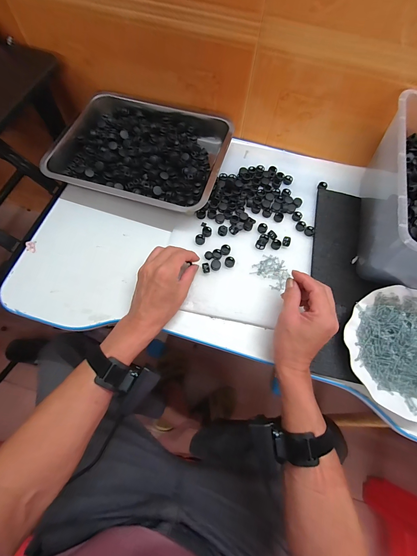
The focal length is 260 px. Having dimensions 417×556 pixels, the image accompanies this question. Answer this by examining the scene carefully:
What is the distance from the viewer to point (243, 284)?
0.440 m

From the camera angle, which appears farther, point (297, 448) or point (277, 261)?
point (277, 261)

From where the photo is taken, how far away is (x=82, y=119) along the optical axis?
53.6cm

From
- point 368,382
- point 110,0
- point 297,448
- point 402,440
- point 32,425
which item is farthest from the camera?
point 402,440

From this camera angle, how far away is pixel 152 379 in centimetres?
37.4

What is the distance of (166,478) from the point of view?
0.468 m

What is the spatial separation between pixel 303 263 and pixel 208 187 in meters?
0.211

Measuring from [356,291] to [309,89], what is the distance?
35.6 centimetres

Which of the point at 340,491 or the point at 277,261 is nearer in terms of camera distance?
the point at 340,491

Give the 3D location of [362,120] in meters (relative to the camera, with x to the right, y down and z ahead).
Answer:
(0.278, -0.285, 0.474)

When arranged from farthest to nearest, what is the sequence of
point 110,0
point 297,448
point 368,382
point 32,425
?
point 110,0 → point 368,382 → point 297,448 → point 32,425

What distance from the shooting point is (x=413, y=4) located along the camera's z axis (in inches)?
13.36

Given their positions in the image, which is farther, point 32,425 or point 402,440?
point 402,440

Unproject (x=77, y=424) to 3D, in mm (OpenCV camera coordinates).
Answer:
(-158, 177, 317)

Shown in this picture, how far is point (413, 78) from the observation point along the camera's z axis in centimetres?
40.3

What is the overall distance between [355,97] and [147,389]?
58.2 centimetres

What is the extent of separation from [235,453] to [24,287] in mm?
576

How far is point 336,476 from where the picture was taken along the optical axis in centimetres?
31.5

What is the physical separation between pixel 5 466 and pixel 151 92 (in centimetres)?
65.7

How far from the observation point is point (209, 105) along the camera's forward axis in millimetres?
527

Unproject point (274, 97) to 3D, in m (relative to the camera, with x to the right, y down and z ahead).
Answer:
(0.122, -0.332, 0.483)

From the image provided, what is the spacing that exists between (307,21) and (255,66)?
0.093 m

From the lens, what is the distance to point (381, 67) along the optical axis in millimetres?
407
